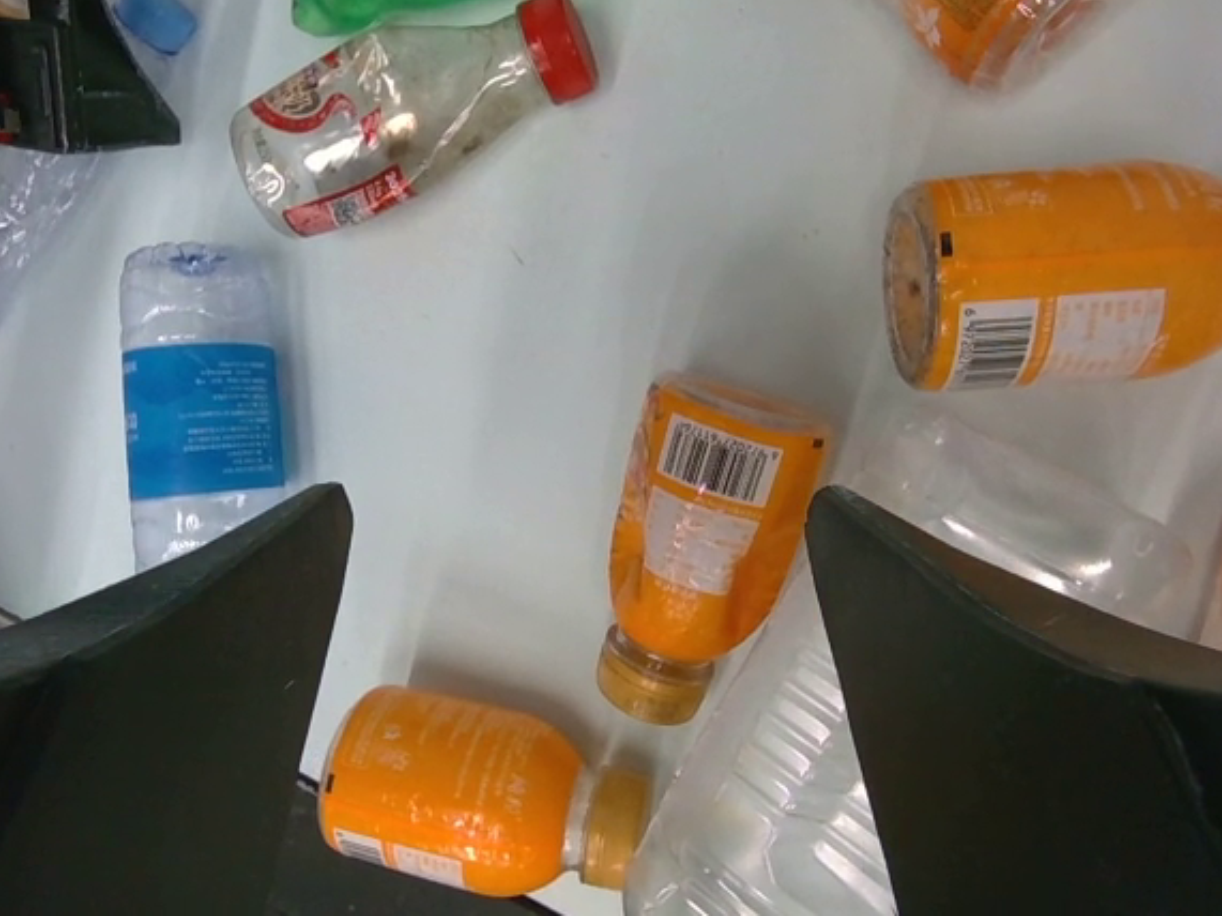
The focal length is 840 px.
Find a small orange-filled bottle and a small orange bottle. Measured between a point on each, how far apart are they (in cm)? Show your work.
Small orange-filled bottle: pixel (471, 797), depth ≈ 29.2 cm
Small orange bottle: pixel (1113, 272), depth ≈ 21.3 cm
Offset across the image ≈ 24.5 cm
Depth offset = 29.2 − 21.3 = 7.9 cm
Straight-line distance = √(offset across the image² + depth offset²) = √(24.5² + 7.9²) = 25.7 cm
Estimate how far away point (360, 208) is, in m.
0.34
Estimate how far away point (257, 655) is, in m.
0.11
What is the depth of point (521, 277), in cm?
35.2
